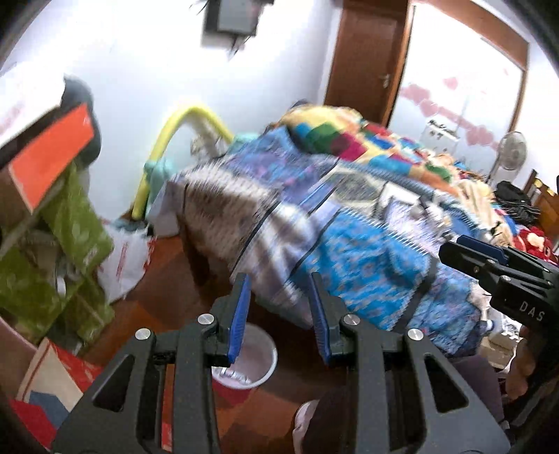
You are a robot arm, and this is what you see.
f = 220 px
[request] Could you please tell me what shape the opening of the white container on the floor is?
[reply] The opening of the white container is round.
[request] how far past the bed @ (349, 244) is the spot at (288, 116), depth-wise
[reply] 481 mm farther.
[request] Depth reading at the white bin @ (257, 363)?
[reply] 570 mm, roughly.
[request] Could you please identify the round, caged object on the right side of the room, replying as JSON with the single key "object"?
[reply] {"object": "fan"}
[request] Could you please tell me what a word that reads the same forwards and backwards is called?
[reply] A word that reads the same forwards and backwards is called a palindrome.
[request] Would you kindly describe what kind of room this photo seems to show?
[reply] It seems to show a cluttered bedroom with a reddish-brown floor.
